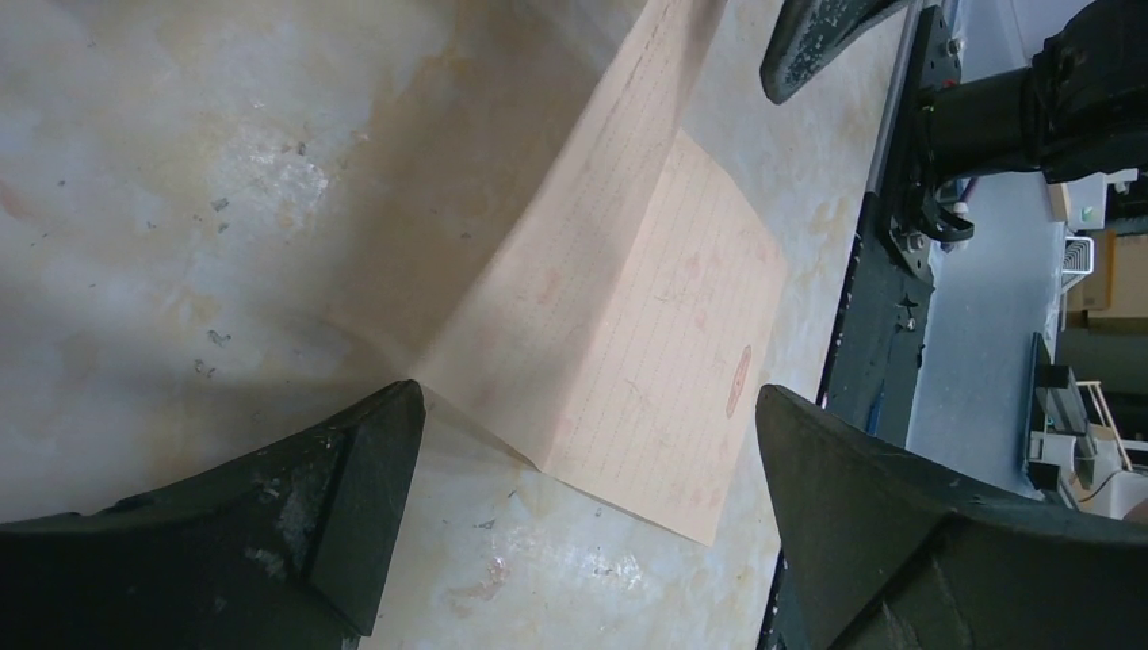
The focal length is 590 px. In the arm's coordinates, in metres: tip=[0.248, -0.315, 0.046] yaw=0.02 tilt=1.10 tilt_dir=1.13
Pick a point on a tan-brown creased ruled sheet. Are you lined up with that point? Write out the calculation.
Tan-brown creased ruled sheet: pixel (596, 352)
Where the gripper would land if lowered vertically: (506, 394)
Error right in the picture ~ 0.037 m
Error up in the picture ~ 0.012 m
Picture right, in the arm's axes = (cos(yaw), sin(yaw)) = (cos(0.02), sin(0.02)) = (1.000, 0.020)
Picture up, in the arm's axes = (-sin(yaw), cos(yaw)) = (-0.020, 1.000)
Move = error right * picture right + error up * picture up = 0.037 * (1.000, 0.020) + 0.012 * (-0.020, 1.000) = (0.037, 0.013) m
Goal = tip + move = (0.248, -0.315) + (0.037, 0.013) = (0.285, -0.302) m
Distance to move = sqrt(0.037**2 + 0.013**2) = 0.039 m
Lined up (within 0.02 m)? 0.039 >= 0.02, so no
